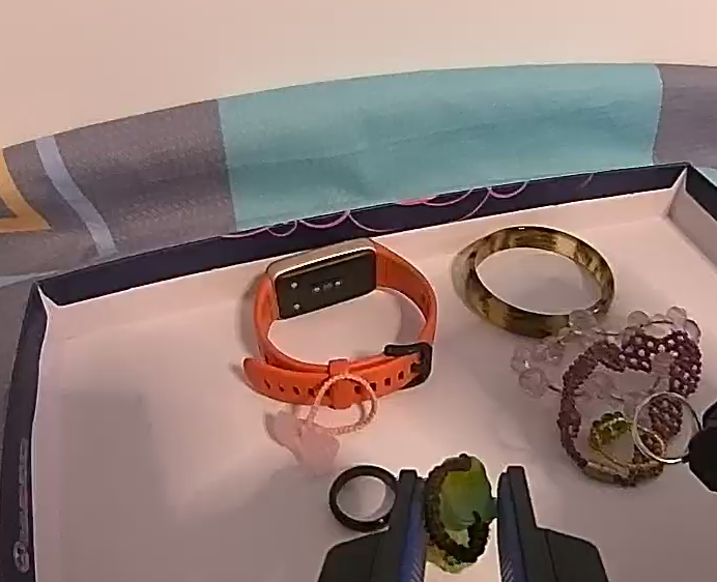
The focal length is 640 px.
distance camera the point at (493, 504)
Measure in mm.
119
Figure out whether the point at (97, 359) or the point at (164, 100) is nearer the camera.
point at (97, 359)
Compare the depth of the point at (631, 569) and the point at (430, 80). Which is farther?
point at (430, 80)
Which is the closer of the two, the point at (155, 519) or the point at (695, 86)?
point at (155, 519)
How distant is the point at (631, 569) from the point at (493, 504)? Measure in mm.
79
